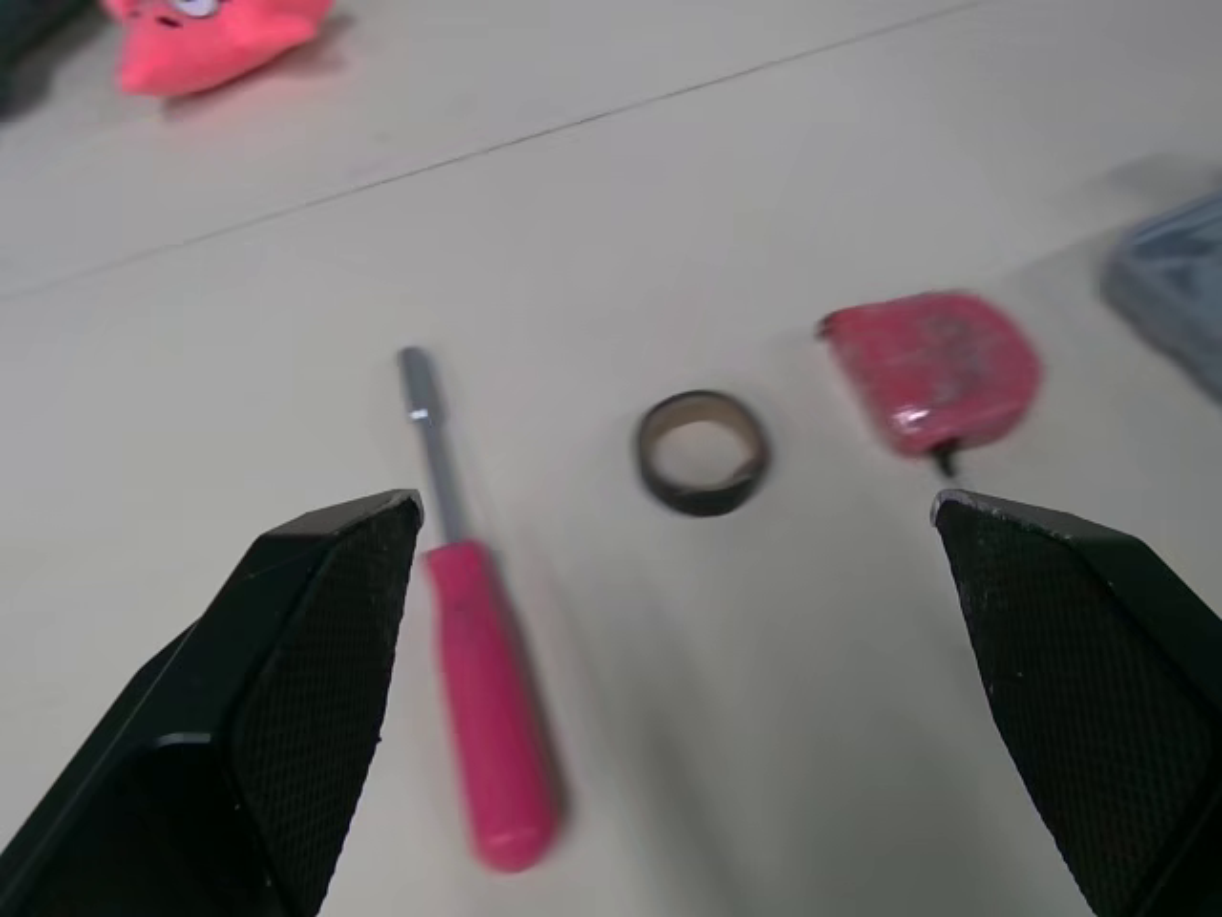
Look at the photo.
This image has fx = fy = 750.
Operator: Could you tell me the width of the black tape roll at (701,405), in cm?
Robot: ~4.2 centimetres
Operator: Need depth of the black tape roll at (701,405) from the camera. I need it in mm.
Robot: ~248 millimetres
